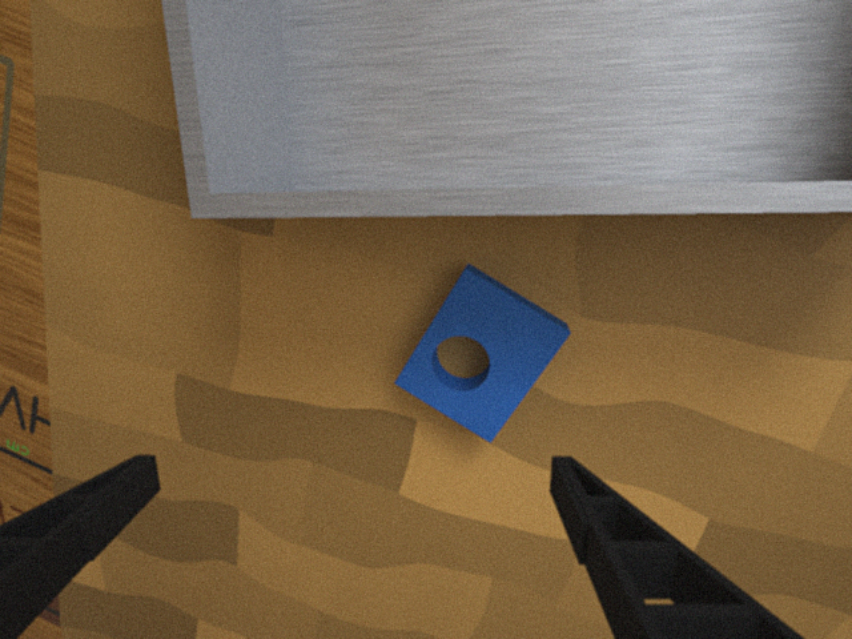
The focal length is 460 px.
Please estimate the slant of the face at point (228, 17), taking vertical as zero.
Roughly 0 deg
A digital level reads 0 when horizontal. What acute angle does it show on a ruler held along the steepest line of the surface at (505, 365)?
Roughly 0 deg
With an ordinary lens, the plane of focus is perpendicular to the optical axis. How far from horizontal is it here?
Roughly 17 deg
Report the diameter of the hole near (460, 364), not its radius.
Roughly 25 millimeters
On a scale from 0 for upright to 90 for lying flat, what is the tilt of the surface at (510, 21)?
Roughly 90 deg
